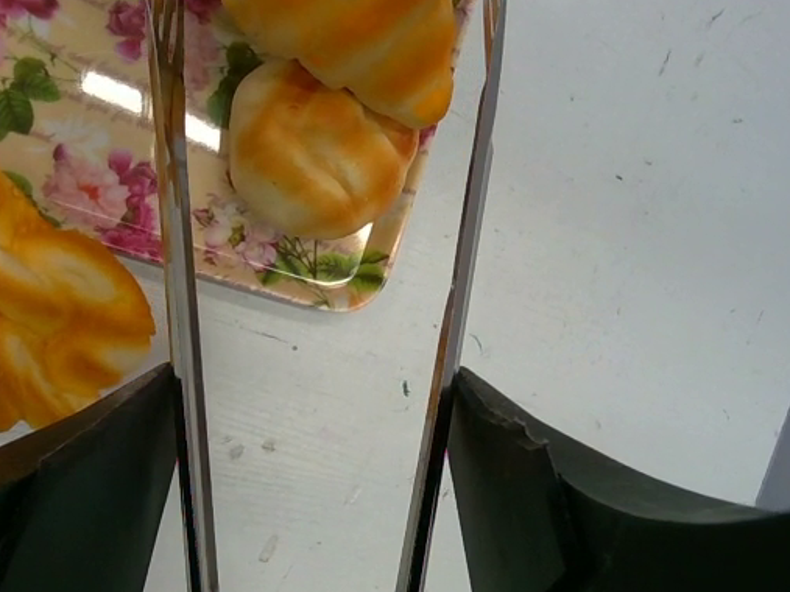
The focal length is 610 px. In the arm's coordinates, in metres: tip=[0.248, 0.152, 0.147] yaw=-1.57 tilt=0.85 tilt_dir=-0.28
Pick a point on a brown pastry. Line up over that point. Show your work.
Brown pastry: at (354, 3)
Spot straight below the gripper: (236, 324)
Offset right in the picture: about 0.024 m
Offset up in the picture: about 0.108 m
Picture right, in the arm's axes = (cos(yaw), sin(yaw)) = (cos(-1.57), sin(-1.57)) = (0.001, -1.000)
Picture up, in the arm's axes = (-sin(yaw), cos(yaw)) = (1.000, 0.001)
Move = offset right * picture right + offset up * picture up = 0.024 * (0.001, -1.000) + 0.108 * (1.000, 0.001) = (0.108, -0.024) m
New position = tip + move = (0.248, 0.152) + (0.108, -0.024) = (0.356, 0.128) m
Distance to move = sqrt(0.108^2 + (-0.024)^2) = 0.111 m
Lined up before moving (within 0.02 m)? 0.111 >= 0.02, so no
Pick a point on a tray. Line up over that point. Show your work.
Tray: at (49, 39)
Spot straight below the gripper: (236, 324)
Offset right in the picture: about -0.074 m
Offset up in the picture: about 0.115 m
Picture right, in the arm's axes = (cos(yaw), sin(yaw)) = (cos(-1.57), sin(-1.57)) = (0.001, -1.000)
Picture up, in the arm's axes = (-sin(yaw), cos(yaw)) = (1.000, 0.001)
Move = offset right * picture right + offset up * picture up = -0.074 * (0.001, -1.000) + 0.115 * (1.000, 0.001) = (0.115, 0.074) m
New position = tip + move = (0.248, 0.152) + (0.115, 0.074) = (0.363, 0.226) m
Distance to move = sqrt(0.115^2 + 0.074^2) = 0.137 m
Lined up before moving (within 0.02 m)? 0.137 >= 0.02, so no
